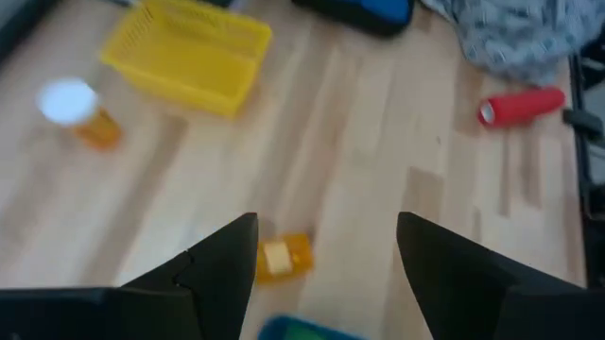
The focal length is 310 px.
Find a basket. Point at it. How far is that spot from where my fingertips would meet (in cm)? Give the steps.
Where the fingertips would meet: at (333, 226), depth: about 11.0 cm
Basket: at (185, 48), depth: about 40.2 cm
Forward = object depth - fingertip depth = 40.2 - 11.0 = 29.2 cm
Right of the fingertips: about -16.8 cm
Down from the fingertips: about -18.4 cm
Straight-line distance = sqrt(forward^2 + right^2 + down^2) = sqrt(29.2^2 + (-16.8)^2 + (-18.4)^2) = 38.4 cm
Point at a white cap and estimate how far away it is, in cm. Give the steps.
Location: (68, 99)
Edge pixels: (49, 120), (85, 84)
Span in pixels = sqrt((85 - 49)^2 + (120 - 84)^2) = 51 px
Physical span: about 4.6 cm
Depth = focal length * physical span / span in pixels = 310 * 4.6 / 51 = 28.0 cm
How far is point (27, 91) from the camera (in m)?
0.35
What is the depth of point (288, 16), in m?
0.45
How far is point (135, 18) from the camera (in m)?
0.34
